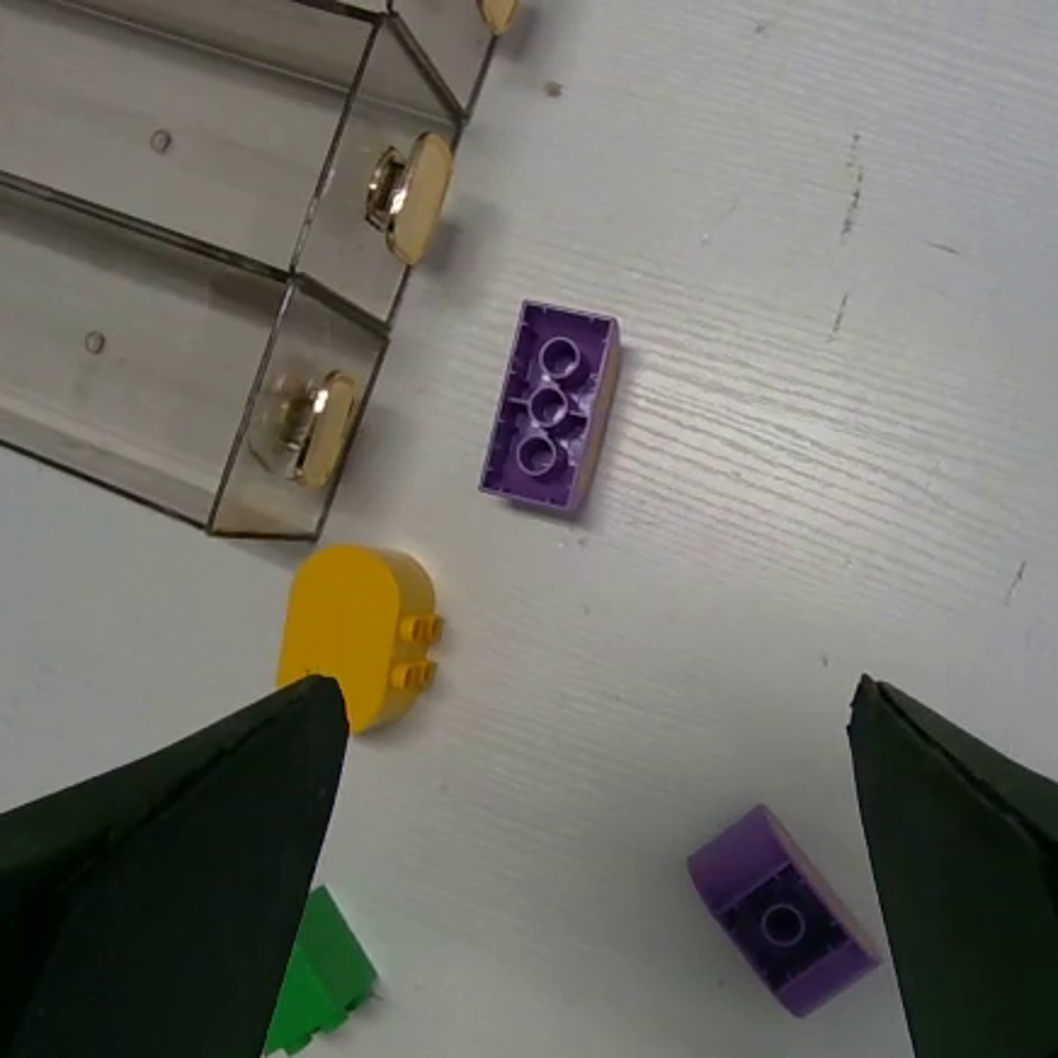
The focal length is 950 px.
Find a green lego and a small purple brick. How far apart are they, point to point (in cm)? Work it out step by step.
Green lego: at (331, 976), depth ~ 31.6 cm
Small purple brick: at (768, 896), depth ~ 29.5 cm
Offset in the image plane ~ 14.7 cm
Depth offset = 31.6 - 29.5 = 2.1 cm
Straight-line distance = sqrt(offset in the image plane**2 + depth offset**2) = sqrt(14.7**2 + 2.1**2) = 14.8 cm
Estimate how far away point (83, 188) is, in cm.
35.6
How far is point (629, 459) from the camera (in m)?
0.323
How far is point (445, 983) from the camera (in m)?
0.334
